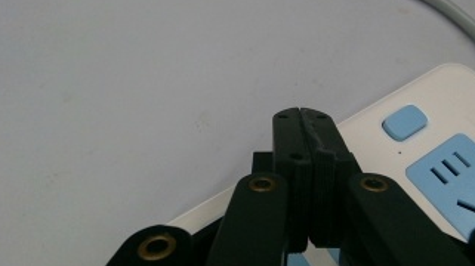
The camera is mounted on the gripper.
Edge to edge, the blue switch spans 1.2 cm.
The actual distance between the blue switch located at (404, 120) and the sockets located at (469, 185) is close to 3.4 cm.
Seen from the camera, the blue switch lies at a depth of 13.0 cm.
